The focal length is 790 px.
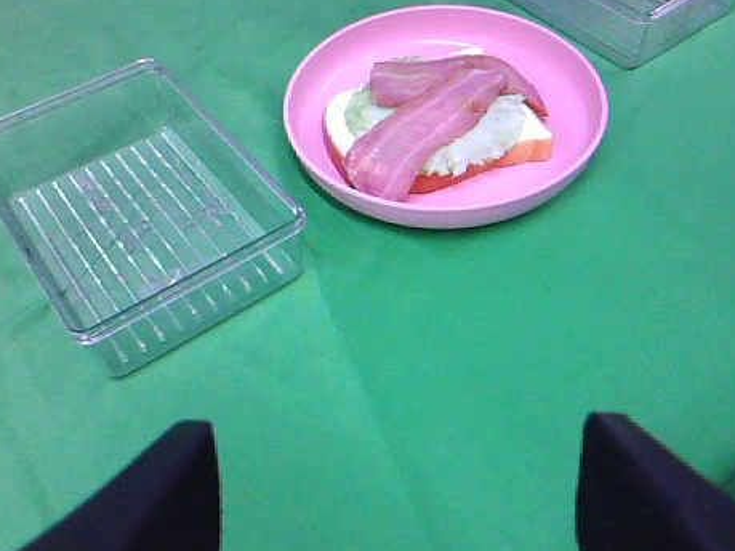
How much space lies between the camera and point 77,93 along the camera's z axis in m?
0.513

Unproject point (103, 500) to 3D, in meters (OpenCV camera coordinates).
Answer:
(-0.030, 0.026, 0.094)

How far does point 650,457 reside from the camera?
10.0cm

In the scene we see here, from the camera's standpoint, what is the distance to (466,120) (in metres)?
0.493

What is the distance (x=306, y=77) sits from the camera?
54.5 centimetres

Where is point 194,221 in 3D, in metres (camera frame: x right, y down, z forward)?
(-0.108, -0.034, 0.498)

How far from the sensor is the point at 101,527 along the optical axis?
0.286 feet

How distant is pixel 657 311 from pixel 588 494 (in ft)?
1.131

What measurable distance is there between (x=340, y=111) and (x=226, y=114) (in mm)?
92

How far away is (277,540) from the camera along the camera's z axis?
0.365 m

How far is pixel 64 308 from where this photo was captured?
0.417m

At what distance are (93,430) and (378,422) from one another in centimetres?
14.4

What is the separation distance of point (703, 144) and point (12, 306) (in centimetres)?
44.1

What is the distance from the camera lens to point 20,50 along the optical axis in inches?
24.88

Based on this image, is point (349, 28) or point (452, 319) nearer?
point (452, 319)

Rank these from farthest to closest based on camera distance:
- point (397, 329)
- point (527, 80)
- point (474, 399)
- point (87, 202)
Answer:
point (527, 80)
point (87, 202)
point (397, 329)
point (474, 399)

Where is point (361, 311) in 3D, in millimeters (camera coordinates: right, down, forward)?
(-4, 20, 445)

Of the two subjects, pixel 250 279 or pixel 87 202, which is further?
pixel 87 202

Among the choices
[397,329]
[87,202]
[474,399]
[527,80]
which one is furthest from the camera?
[527,80]

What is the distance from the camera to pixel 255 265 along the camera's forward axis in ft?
1.414

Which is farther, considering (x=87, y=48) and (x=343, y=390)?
(x=87, y=48)

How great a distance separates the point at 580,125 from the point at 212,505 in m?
0.450

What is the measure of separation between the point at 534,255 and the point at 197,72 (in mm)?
299
